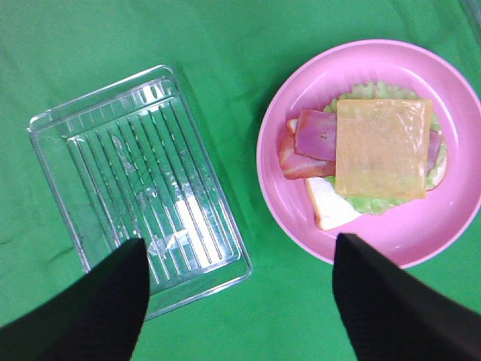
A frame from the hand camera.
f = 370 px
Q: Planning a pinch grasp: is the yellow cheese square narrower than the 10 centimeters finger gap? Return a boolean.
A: True
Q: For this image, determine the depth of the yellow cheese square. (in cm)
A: Depth: 33.2 centimeters.
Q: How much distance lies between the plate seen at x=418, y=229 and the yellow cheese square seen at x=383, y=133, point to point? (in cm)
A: About 10.2 centimeters, straight-line.
